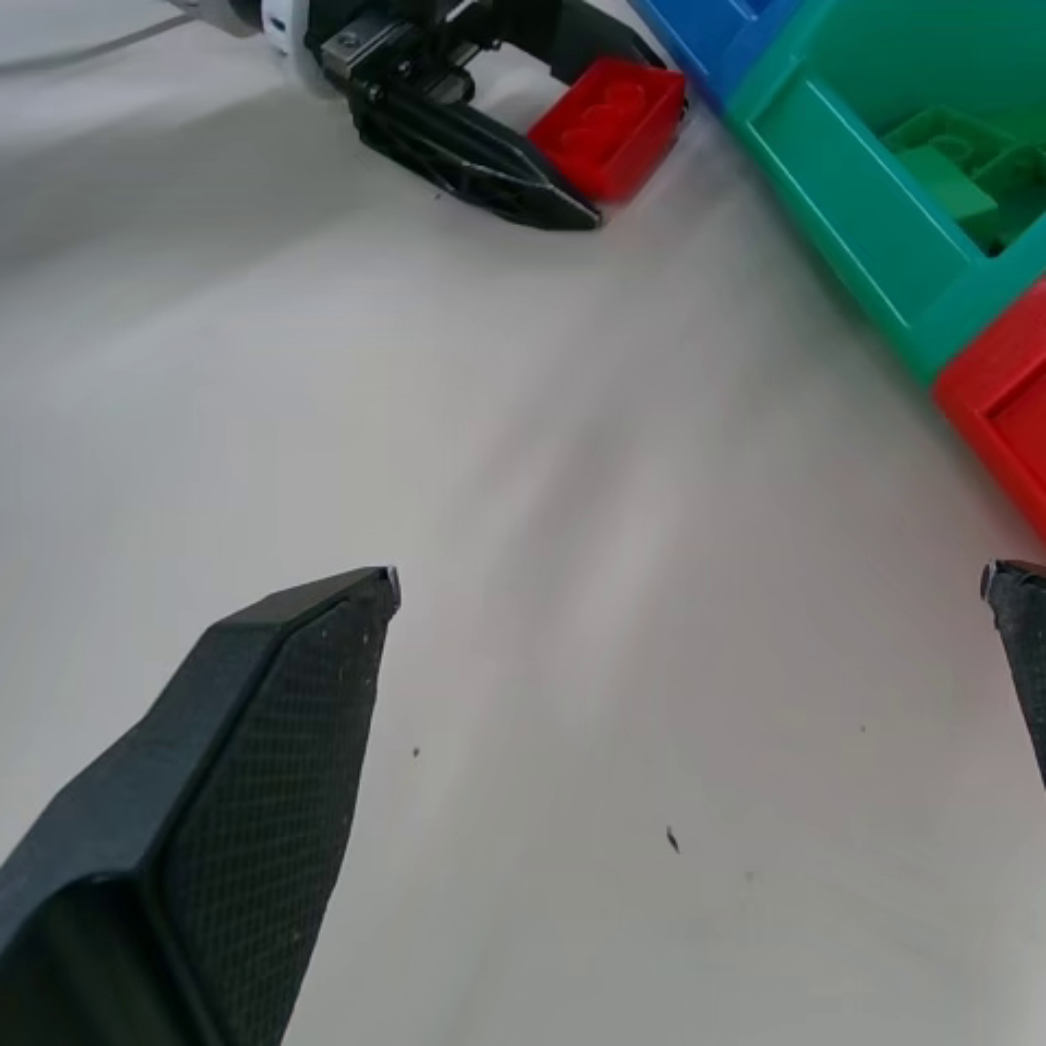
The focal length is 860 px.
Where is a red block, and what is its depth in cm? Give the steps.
Pixel: (606, 136)
Opposite edges: (576, 81), (660, 160)
Apparent size = sqrt((660 - 576)^2 + (160 - 81)^2) = 115 px
Physical size ≈ 3.8 cm
Distance from the camera = focal length * physical size / apparent size = 860 * 3.8 / 115 = 28.4 cm
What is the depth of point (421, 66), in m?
0.269
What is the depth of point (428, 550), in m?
0.210
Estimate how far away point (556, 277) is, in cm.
26.8
